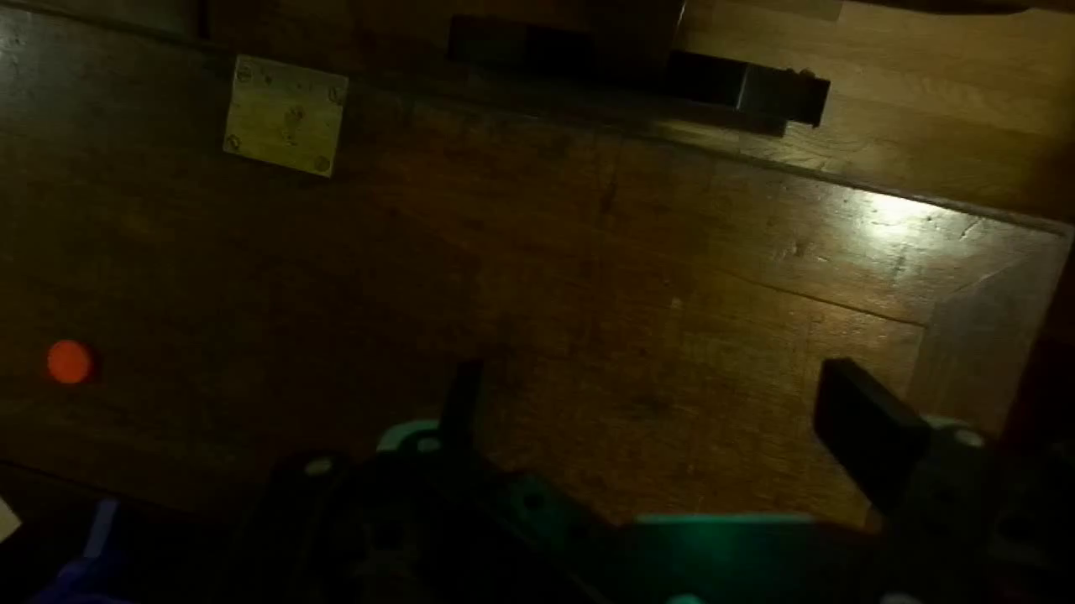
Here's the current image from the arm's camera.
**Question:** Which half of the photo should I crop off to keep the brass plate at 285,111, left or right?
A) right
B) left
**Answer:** A

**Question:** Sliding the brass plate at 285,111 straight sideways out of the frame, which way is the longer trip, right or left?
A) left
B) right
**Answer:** B

